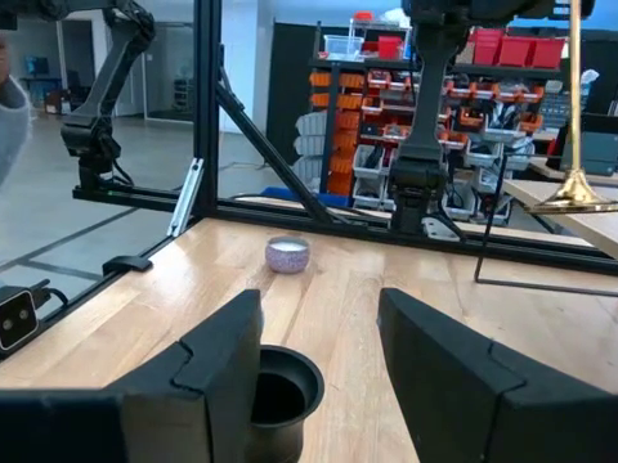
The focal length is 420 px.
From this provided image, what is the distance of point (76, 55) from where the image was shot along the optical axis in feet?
13.438

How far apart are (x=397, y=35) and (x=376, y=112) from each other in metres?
0.424

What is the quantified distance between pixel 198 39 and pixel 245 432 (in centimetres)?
66.8

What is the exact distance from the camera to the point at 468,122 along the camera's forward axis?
84.51 inches

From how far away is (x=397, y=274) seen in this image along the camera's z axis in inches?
23.62

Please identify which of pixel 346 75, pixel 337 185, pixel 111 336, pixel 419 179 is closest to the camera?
pixel 111 336

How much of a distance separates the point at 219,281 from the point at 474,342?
475mm

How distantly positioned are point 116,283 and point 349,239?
37.9 centimetres

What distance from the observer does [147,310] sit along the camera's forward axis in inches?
17.46

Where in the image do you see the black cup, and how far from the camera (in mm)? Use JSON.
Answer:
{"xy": [283, 383], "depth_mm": 122}

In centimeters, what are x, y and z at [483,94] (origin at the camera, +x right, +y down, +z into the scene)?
(84.4, -66.8, 208.8)

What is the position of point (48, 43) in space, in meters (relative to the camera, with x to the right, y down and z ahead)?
(-2.615, -1.892, 3.956)

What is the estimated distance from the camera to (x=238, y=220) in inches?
29.51

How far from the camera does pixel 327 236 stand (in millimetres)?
726

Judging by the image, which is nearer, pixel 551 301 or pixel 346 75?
pixel 551 301

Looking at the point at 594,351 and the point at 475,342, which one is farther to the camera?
the point at 594,351

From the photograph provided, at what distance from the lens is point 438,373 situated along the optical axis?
0.076 metres

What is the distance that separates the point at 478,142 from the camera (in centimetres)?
216.6
